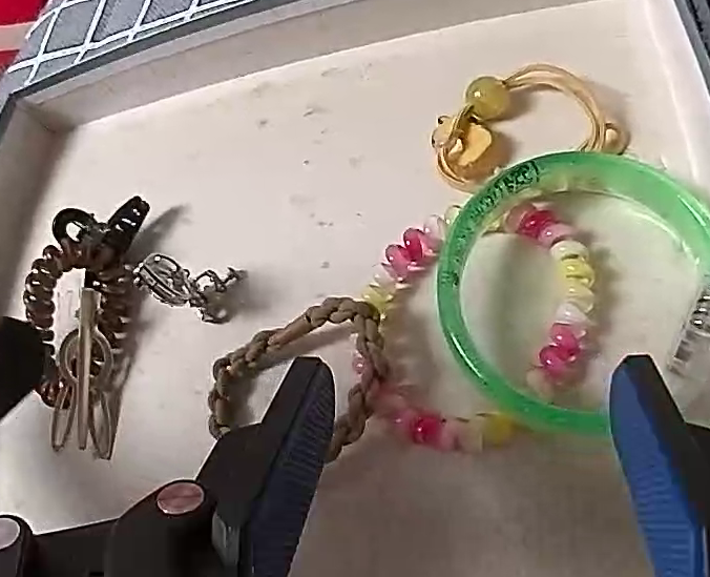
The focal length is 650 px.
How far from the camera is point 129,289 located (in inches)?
8.84

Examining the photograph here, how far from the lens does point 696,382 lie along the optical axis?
0.141 metres

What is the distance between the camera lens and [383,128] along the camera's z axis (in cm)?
21.3

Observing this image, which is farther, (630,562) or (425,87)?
(425,87)

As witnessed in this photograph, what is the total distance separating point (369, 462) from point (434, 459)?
0.058 ft

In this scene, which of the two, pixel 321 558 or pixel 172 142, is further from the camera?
pixel 172 142

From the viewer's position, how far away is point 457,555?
0.149m

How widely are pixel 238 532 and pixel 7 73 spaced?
384mm

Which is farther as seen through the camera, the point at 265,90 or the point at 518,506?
the point at 265,90

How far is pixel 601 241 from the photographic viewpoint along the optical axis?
0.548 ft

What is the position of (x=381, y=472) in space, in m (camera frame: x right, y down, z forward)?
(0.006, 0.048, 0.164)

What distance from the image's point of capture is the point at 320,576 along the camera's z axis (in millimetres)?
159

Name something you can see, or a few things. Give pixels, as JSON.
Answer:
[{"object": "green bangle", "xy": [582, 292]}, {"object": "yellow hair tie", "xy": [519, 124]}]

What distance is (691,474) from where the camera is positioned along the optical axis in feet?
0.259

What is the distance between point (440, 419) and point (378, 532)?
0.111 ft

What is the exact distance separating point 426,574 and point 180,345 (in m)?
0.107

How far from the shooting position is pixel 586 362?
0.156m

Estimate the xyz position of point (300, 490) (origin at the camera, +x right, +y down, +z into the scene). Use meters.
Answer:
(-0.009, 0.032, 0.100)
